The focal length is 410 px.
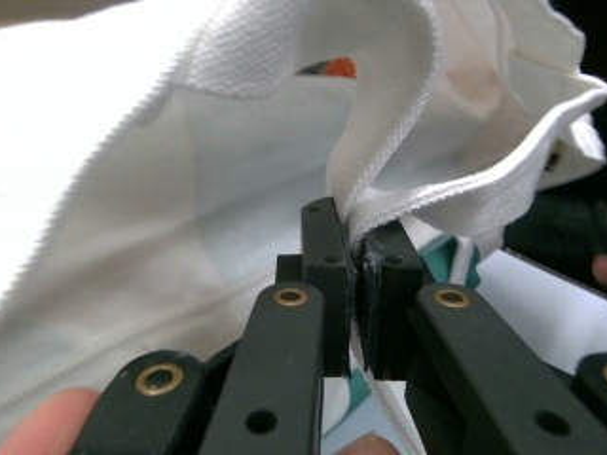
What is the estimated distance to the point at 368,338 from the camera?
0.276 feet

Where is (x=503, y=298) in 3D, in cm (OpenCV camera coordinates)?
(16.6, 5.9, 33.9)

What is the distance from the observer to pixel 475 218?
0.343 feet

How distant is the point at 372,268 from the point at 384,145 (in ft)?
0.11

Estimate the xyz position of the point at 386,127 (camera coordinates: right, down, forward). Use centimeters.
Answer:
(2.0, -2.4, 9.9)

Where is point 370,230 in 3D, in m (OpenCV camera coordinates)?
(0.015, 0.001, 0.095)

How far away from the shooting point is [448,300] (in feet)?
0.24

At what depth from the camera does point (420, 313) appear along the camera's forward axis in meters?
0.07

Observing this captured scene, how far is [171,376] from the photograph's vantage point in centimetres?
6.0

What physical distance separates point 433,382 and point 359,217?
0.04 meters

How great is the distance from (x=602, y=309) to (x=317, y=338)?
0.37 metres

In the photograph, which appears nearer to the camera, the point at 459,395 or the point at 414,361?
the point at 459,395

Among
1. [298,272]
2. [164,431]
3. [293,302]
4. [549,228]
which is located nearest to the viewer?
[164,431]

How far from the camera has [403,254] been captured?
83 mm

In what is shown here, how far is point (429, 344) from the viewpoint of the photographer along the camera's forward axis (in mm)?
67

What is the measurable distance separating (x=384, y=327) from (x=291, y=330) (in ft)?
0.08

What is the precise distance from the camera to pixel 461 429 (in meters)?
0.06

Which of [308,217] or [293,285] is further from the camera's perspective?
[308,217]

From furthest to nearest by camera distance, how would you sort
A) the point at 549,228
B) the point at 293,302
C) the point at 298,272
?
the point at 549,228
the point at 298,272
the point at 293,302

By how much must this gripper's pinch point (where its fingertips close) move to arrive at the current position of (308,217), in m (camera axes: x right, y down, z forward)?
(-0.009, -0.005, -0.011)

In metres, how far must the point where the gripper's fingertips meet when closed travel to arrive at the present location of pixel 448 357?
0.06

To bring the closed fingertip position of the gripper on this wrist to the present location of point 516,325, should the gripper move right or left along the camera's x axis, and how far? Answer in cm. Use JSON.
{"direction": "right", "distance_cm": 15.5}

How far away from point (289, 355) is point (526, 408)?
0.03m

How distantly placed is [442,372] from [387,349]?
0.070 feet

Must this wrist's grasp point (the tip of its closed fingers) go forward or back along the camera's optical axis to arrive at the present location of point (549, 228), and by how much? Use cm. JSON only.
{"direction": "forward", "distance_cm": 16.1}

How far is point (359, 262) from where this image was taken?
0.297 ft

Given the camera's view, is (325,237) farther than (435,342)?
Yes
